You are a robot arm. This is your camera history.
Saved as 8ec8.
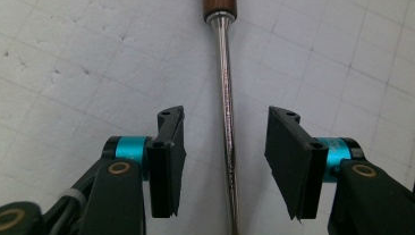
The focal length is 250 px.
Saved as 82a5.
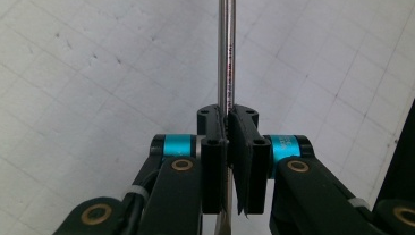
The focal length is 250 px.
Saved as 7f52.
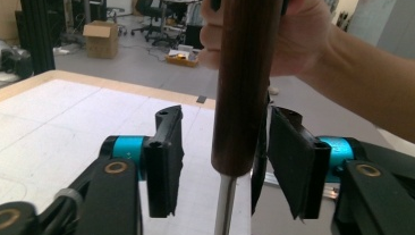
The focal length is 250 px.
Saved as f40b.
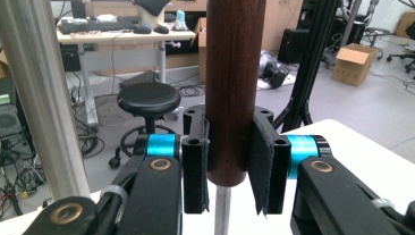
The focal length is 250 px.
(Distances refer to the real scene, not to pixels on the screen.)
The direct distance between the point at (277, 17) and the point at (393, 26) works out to 2.459 metres.
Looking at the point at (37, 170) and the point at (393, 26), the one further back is the point at (393, 26).
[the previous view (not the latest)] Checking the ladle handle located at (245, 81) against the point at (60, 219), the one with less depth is the point at (60, 219).
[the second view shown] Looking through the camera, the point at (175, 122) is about 0.144 metres away.
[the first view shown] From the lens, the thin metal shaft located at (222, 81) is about 0.123 metres away.
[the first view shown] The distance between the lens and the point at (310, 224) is 0.123 metres.
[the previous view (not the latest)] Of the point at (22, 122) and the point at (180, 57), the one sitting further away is the point at (180, 57).
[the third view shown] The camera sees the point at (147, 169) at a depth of 0.077 metres.
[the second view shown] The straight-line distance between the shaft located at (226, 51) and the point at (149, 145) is 0.078 metres.
